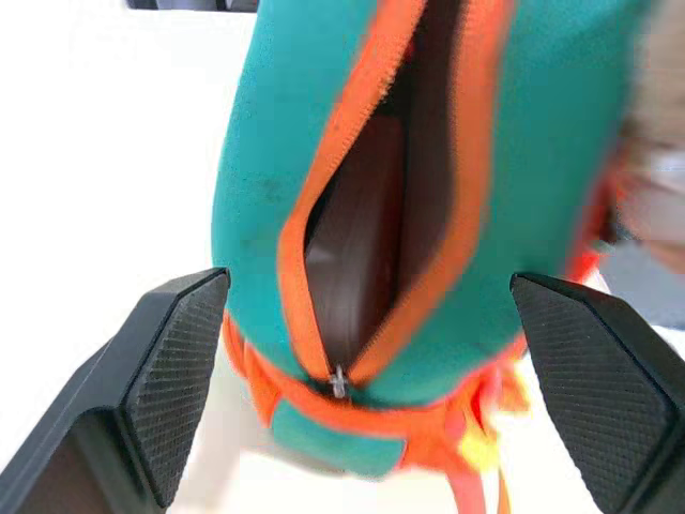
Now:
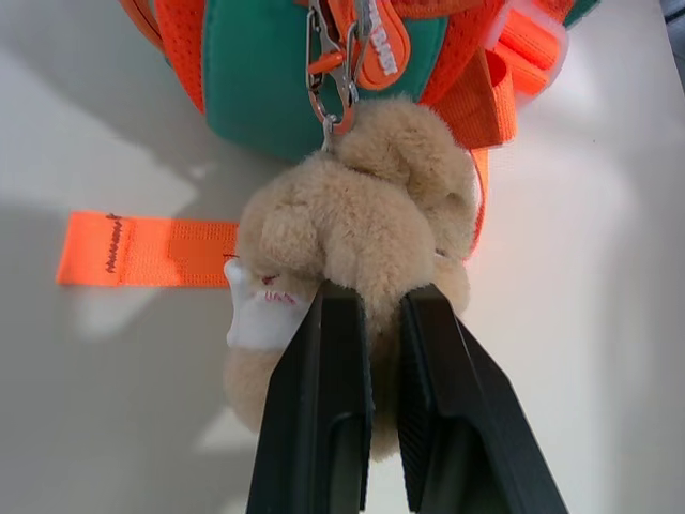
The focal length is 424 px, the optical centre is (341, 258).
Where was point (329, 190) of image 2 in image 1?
out of view
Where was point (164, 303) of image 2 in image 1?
out of view
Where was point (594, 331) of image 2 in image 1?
out of view
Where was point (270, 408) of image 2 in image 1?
on the gripper
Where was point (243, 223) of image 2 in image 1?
out of view
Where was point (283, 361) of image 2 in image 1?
on the gripper
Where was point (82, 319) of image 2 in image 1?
out of view
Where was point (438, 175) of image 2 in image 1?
out of view
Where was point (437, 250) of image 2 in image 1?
out of view
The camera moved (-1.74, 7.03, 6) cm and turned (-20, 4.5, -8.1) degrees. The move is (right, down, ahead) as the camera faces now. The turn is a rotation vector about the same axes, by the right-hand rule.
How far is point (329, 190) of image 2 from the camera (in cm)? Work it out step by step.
In image 1: out of view, so can't triangulate
Depth by eye ≈ 9.1 cm
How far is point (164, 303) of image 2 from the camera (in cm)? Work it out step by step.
In image 1: out of view, so can't triangulate
Depth by eye ≈ 14.3 cm
